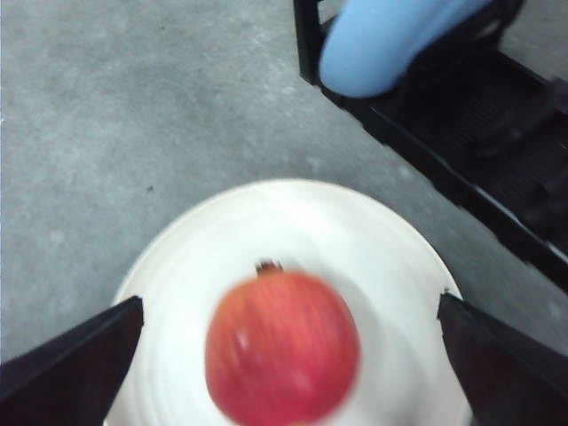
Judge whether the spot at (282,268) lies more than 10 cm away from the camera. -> Yes.
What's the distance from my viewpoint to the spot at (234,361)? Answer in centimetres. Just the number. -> 17.3
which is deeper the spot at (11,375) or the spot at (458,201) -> spot at (458,201)
